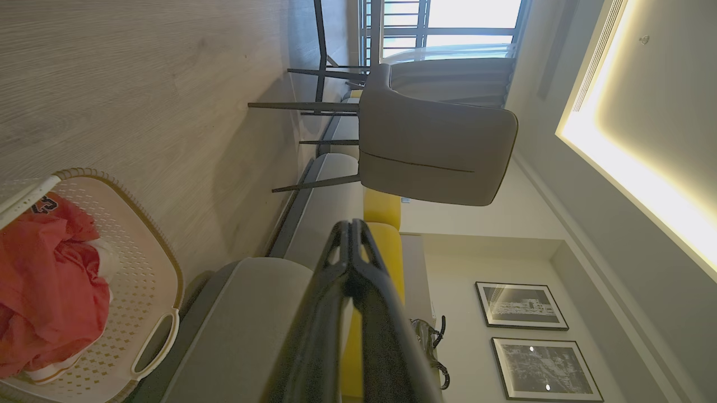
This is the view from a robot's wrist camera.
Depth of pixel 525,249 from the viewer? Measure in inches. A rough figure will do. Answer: It's roughly 107 in from the lens.
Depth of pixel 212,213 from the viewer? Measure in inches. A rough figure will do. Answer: It's roughly 32 in from the lens.
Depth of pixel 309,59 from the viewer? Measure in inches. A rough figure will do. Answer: It's roughly 68 in from the lens.
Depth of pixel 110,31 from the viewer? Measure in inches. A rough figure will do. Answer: It's roughly 19 in from the lens.
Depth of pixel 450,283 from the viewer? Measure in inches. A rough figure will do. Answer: It's roughly 103 in from the lens.
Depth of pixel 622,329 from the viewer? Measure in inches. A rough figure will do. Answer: It's roughly 74 in from the lens.
